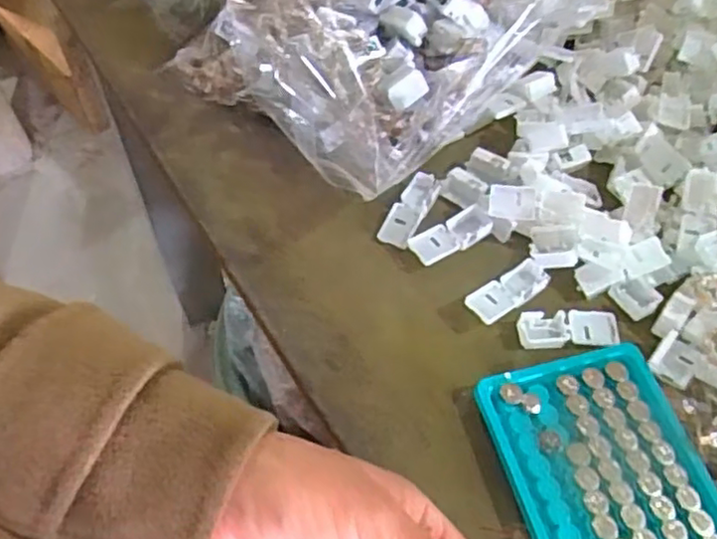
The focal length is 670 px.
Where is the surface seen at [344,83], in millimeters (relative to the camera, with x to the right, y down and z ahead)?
(-8, -107, 384)

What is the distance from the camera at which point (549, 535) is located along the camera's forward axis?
313 mm

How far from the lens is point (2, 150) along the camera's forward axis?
1184mm

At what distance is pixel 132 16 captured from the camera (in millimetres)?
501

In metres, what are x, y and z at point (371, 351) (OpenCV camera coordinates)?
(0.007, 0.045, 0.367)

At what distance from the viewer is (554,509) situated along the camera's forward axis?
1.039 ft

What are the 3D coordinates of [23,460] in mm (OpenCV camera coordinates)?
(-118, 67, 235)

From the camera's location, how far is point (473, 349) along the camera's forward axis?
0.37 meters

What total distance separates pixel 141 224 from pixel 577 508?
3.917 ft

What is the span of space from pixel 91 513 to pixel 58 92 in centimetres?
121.2

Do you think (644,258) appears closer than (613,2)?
Yes

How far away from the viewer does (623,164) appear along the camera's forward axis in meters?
0.42

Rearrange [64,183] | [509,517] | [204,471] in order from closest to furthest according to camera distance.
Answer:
[204,471] < [509,517] < [64,183]

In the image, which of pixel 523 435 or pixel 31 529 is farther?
pixel 523 435

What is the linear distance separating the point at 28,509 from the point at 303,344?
0.16 meters

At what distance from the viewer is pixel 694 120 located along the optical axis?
0.43m

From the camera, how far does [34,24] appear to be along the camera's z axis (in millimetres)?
1214

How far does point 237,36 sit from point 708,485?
1.110 ft

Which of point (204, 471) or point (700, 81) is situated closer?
point (204, 471)

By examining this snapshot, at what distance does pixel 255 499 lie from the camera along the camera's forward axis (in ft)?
0.77

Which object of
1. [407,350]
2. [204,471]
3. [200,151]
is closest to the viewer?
[204,471]

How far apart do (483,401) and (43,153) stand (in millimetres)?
1207

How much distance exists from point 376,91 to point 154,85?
6.82 inches
